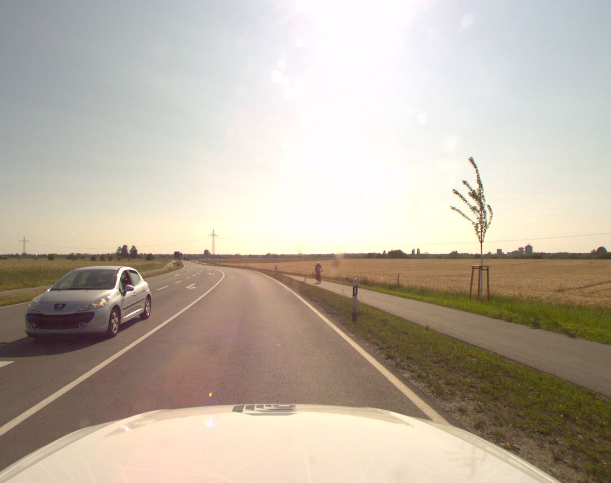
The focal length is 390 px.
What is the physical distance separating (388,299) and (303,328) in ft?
35.3

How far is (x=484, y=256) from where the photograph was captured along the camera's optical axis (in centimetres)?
1831

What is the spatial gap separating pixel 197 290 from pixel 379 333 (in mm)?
13757

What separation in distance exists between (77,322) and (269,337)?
3.83 metres

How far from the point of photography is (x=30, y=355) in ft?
19.6

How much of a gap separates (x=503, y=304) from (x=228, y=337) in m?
12.2

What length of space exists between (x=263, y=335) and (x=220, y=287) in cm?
1451

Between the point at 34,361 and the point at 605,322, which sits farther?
the point at 605,322

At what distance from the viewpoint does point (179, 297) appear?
52.3ft

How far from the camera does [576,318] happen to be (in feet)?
40.2

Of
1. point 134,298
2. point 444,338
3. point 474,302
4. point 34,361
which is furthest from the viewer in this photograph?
point 474,302

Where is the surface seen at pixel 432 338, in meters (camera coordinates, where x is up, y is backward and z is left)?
(-1.86, -7.81, -2.40)

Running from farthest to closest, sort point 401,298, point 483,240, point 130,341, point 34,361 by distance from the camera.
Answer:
point 401,298 → point 483,240 → point 130,341 → point 34,361

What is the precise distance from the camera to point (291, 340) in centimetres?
735

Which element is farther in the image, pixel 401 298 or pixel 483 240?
pixel 401 298

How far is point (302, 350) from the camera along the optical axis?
6552 mm

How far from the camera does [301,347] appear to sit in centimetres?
653

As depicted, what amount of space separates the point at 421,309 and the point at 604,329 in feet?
16.8

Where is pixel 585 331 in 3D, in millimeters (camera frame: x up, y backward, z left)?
(-2186, -10358, -6746)

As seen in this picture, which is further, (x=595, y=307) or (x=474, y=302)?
(x=474, y=302)

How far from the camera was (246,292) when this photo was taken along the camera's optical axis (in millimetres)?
18351

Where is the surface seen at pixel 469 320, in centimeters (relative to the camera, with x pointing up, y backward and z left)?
(-230, -1202, -471)

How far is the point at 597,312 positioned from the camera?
42.7ft
